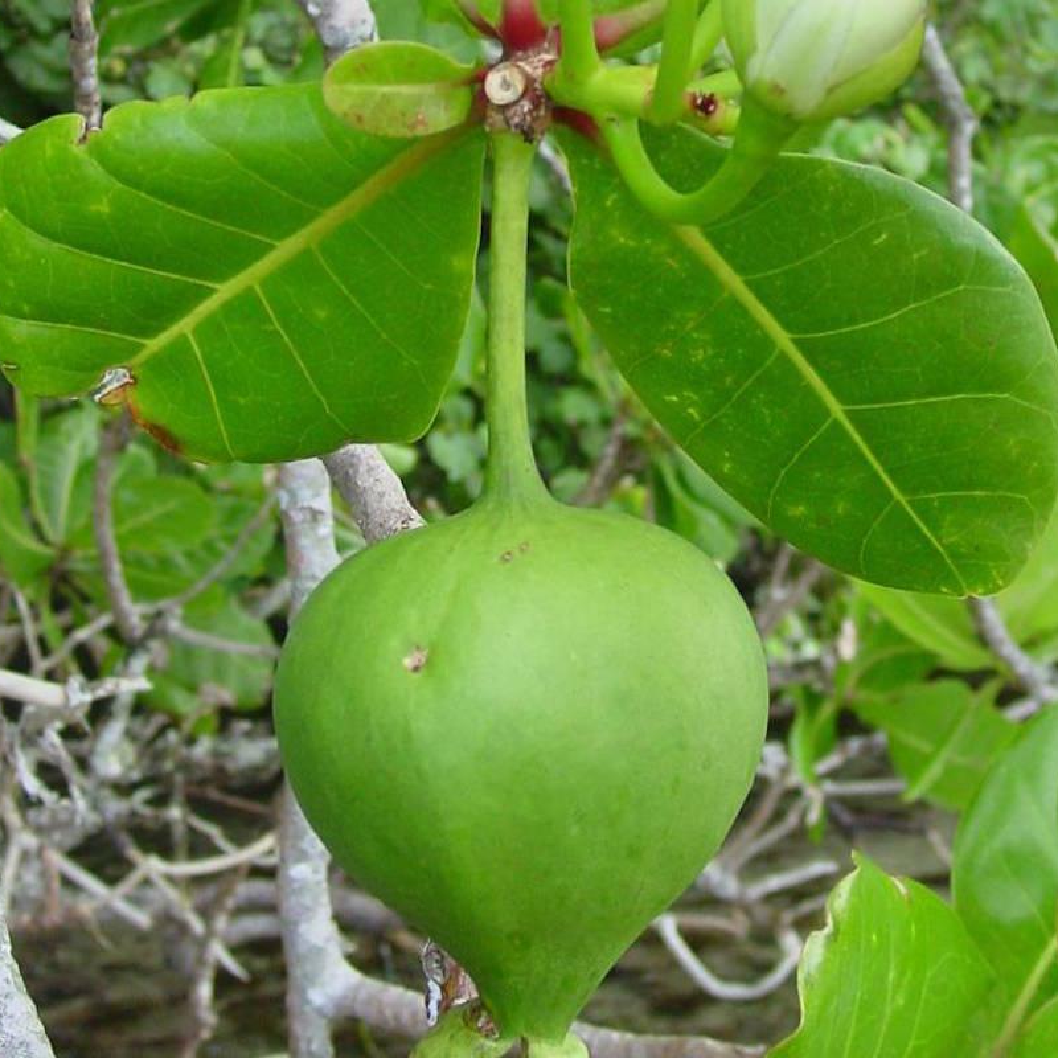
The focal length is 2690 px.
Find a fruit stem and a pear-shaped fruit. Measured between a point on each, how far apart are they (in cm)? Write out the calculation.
Fruit stem: at (508, 325), depth ≈ 53.3 cm
Pear-shaped fruit: at (523, 737), depth ≈ 48.6 cm
Offset across the image ≈ 7.8 cm
Depth offset = 53.3 - 48.6 = 4.7 cm
Distance = √(offset across the image² + depth offset²) = √(7.8² + 4.7²) = 9.1 cm
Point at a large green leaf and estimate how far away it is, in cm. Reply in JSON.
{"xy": [233, 270], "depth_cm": 56.7}
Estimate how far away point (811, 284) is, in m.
0.566
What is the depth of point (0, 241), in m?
0.559
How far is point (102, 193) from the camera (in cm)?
55.2
